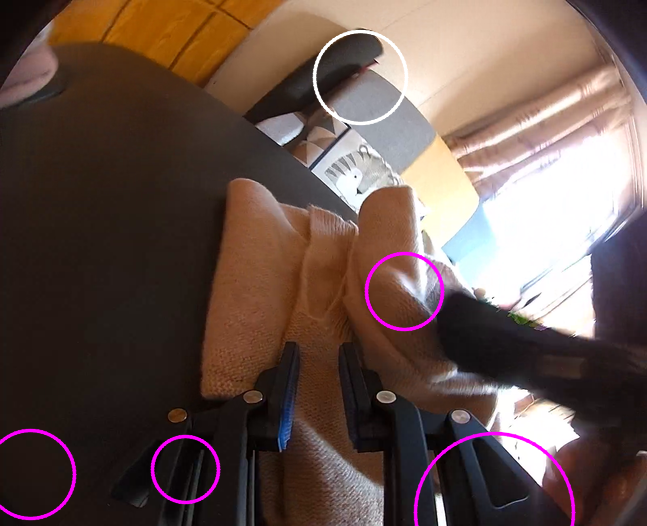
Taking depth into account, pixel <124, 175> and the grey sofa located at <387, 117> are 88.9 cm apart.
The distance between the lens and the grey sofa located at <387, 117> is 72.9 cm.
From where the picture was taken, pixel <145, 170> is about 13.5 cm away.
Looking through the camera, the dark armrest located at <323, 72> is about 66.3 cm away.
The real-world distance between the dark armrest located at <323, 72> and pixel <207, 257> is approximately 91.2 cm.
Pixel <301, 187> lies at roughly 30.0 cm from the camera.
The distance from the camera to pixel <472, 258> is 106.5 cm.
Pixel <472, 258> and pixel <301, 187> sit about 110.0 cm from each other.
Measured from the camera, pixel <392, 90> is 69.0 cm away.
